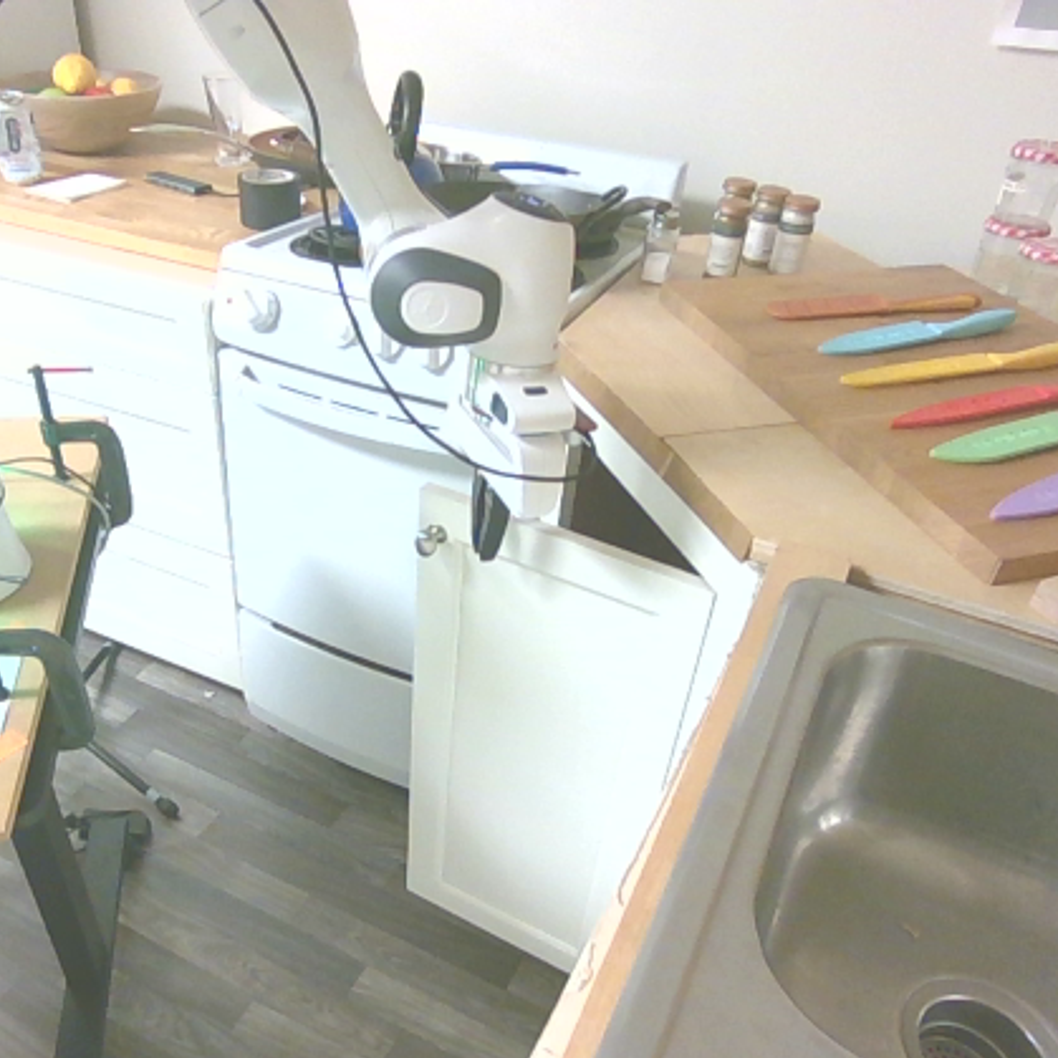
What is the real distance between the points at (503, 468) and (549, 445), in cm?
6.0
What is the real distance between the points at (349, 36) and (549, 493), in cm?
39.1
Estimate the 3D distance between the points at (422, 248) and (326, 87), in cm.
13.7
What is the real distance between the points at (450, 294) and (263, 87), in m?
0.206
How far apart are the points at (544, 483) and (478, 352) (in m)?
0.130
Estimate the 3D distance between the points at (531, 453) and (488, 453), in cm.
8.8
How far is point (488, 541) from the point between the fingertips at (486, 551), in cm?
2.2
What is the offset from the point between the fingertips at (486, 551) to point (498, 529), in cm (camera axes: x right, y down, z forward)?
1.1, -2.1, -2.9
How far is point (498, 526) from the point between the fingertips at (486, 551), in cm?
4.1
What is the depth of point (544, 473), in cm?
87.5
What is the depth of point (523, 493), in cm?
87.9
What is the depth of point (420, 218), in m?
0.869
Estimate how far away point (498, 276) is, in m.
0.819
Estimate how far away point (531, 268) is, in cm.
82.4
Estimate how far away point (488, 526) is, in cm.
99.4
